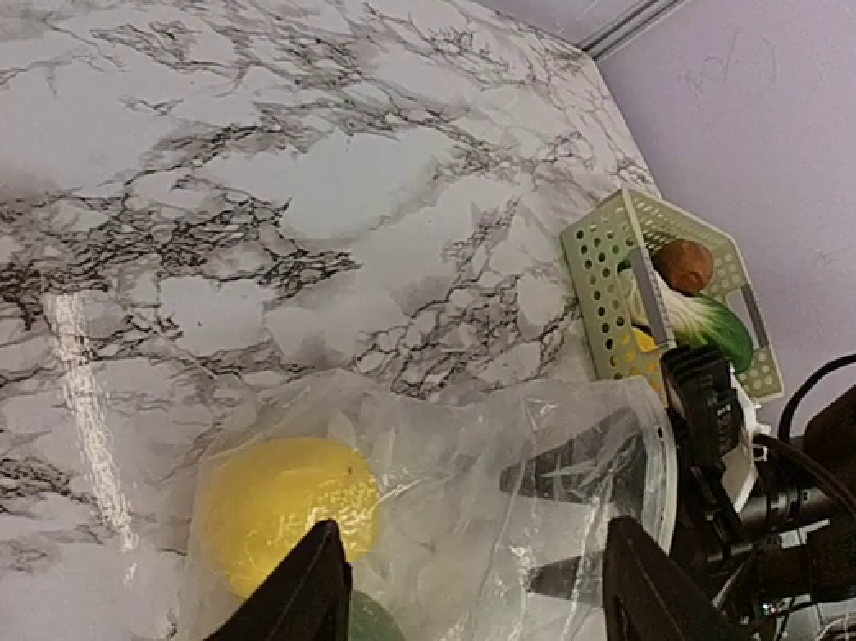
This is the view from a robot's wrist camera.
A gripper heading camera-right to come level with the yellow fruit @ (264,497) halts here. Which error is this, stopped short or overshot?
Overshot
Were the basket @ (632,223) exchanged with an item placed at the very middle of the picture, in which direction, right or left, would the basket @ (632,223) be carried?
Left
Which gripper side, left or right, should face away from the yellow fruit @ (264,497) for a sideways push, as the camera sees it?
Right
